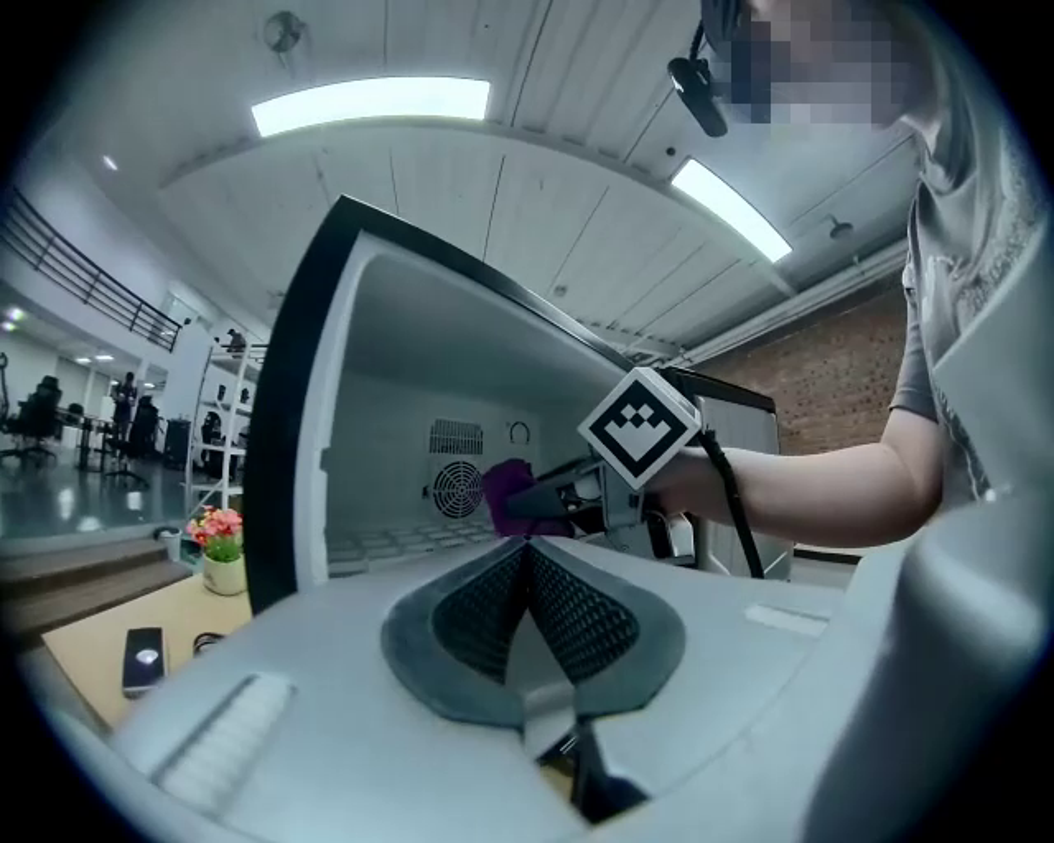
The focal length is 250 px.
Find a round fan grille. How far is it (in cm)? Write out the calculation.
Pixel: (458, 484)
Edge pixels: (457, 461), (457, 517)
Size in pixels = 517 - 461 = 56 px
Real size: about 8.0 cm
Distance from the camera = focal length * real size / size in pixels = 250 * 8.0 / 56 = 35.7 cm
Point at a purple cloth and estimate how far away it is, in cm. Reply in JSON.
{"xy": [511, 475], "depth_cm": 25.8}
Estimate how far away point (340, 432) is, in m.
0.245
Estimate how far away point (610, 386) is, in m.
0.326
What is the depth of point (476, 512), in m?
0.350
